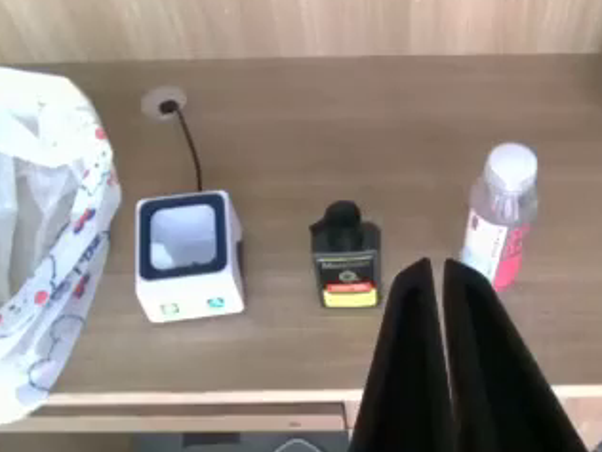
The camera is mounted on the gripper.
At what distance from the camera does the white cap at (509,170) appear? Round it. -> The depth is 46 centimetres.
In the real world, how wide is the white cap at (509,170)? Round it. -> Best guess: 4 centimetres.
